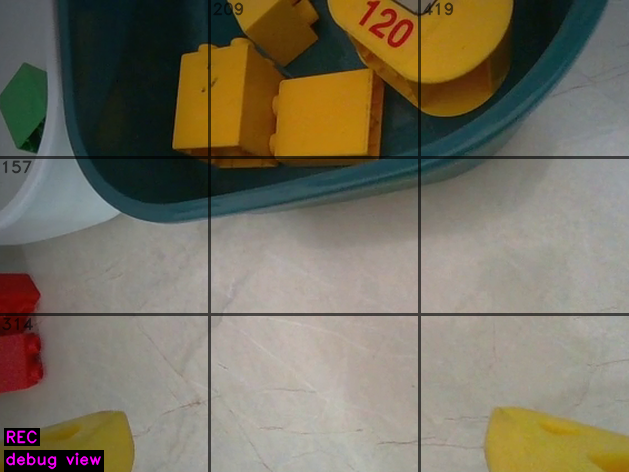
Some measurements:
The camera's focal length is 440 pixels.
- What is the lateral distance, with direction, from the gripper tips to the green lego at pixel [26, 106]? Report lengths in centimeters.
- Left by 15.6cm.
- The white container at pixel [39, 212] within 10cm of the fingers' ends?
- No.
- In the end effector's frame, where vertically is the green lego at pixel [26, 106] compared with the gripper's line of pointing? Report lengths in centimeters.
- Up by 4.7cm.
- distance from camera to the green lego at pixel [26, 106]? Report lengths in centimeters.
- 24.2cm.
